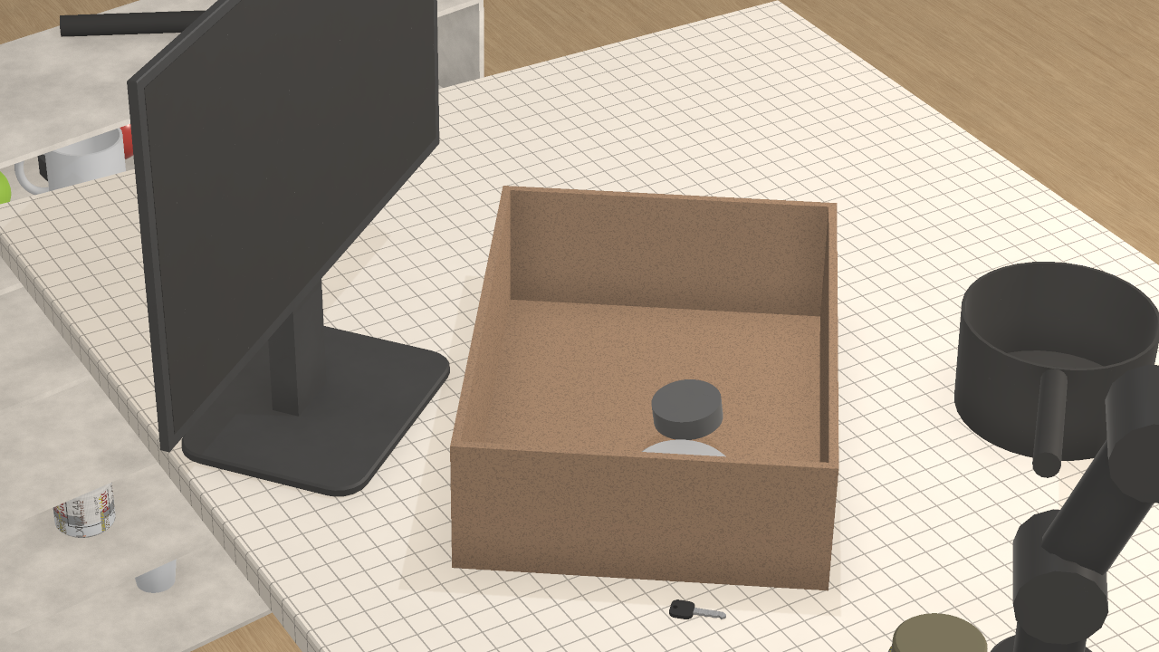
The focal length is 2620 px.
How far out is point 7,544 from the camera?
3.19 metres

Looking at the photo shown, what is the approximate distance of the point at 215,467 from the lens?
220.0 centimetres

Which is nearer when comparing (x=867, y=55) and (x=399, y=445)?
(x=399, y=445)

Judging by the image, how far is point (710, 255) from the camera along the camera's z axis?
7.796ft

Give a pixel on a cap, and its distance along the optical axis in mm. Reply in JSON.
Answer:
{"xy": [687, 409], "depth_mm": 2184}

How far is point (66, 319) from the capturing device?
2.39 metres

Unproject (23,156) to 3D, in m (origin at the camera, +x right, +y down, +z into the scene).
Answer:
(-0.589, -0.180, 2.775)

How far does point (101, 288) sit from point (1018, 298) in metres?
0.84

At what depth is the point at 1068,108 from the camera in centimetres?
448.9

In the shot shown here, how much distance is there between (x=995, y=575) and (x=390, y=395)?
1.791 ft

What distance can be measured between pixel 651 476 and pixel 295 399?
1.209 ft

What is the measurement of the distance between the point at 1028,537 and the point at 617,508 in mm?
329

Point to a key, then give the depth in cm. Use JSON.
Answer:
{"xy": [689, 610], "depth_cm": 204.9}

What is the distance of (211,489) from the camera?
217.6 cm

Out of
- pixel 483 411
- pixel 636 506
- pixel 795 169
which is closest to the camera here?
pixel 636 506

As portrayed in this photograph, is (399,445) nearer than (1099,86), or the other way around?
(399,445)

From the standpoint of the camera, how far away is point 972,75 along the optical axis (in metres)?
4.58

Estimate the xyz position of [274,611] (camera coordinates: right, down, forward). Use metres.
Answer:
(-0.242, 0.227, 2.082)

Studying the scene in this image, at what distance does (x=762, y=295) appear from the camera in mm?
2395
